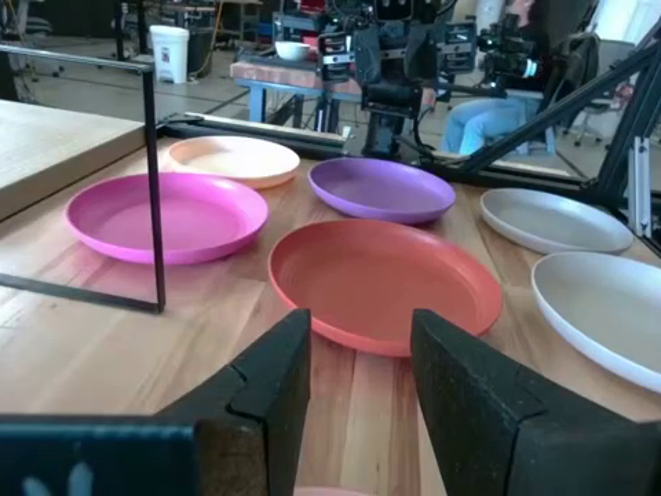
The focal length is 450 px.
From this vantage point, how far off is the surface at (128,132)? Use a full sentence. The surface at (128,132) sits 63.8 cm from the camera.
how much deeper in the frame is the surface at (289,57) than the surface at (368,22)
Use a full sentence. Along the optical axis, the surface at (289,57) is offset behind the surface at (368,22) by 146.4 cm.
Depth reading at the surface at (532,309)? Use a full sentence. In camera coordinates, the surface at (532,309) has a depth of 41.7 cm.
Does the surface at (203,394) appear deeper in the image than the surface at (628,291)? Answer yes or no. no
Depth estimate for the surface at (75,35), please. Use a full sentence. The surface at (75,35) has a depth from the camera of 540.5 cm.
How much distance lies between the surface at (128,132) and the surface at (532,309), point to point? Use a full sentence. Between the surface at (128,132) and the surface at (532,309), the distance is 57.3 cm.
